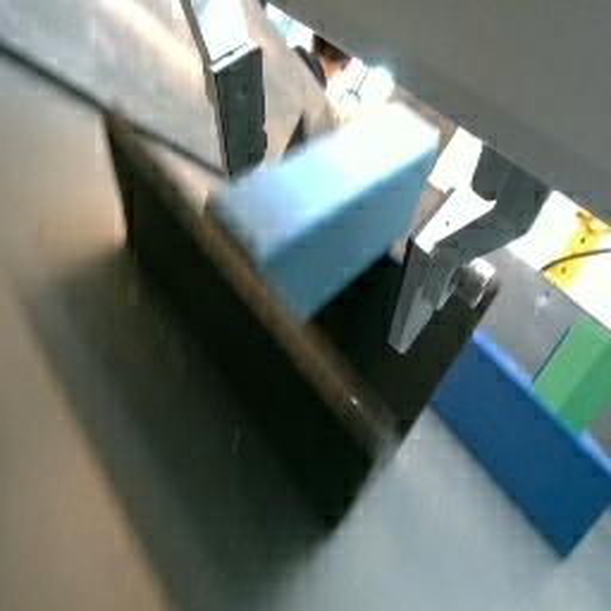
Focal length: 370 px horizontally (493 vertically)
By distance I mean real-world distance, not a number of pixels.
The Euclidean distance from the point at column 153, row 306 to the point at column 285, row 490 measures 0.067 m.
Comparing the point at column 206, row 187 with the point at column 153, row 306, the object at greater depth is the point at column 206, row 187.
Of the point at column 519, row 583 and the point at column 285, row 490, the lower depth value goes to the point at column 285, row 490.
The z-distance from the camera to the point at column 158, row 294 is 0.141 m.
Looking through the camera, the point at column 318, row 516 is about 0.111 m away.
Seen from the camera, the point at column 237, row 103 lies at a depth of 0.148 m.
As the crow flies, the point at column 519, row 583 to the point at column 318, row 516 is 0.116 m.
